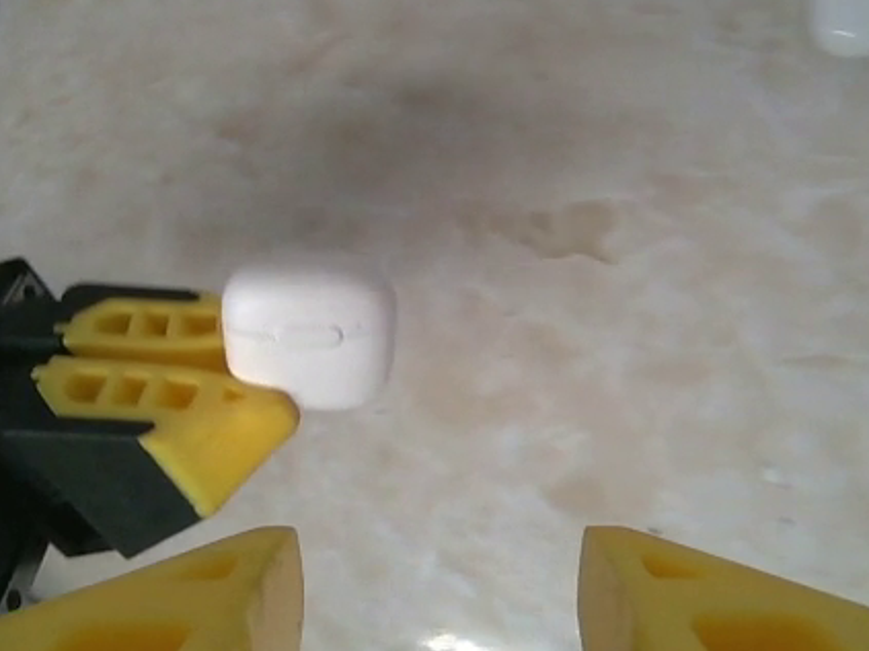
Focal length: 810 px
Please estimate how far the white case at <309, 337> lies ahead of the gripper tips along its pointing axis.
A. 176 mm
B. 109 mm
B. 109 mm
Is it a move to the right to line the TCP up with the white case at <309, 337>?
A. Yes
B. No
B. No
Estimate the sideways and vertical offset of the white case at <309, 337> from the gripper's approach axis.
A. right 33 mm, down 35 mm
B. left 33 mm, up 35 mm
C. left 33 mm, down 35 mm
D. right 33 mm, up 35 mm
C. left 33 mm, down 35 mm
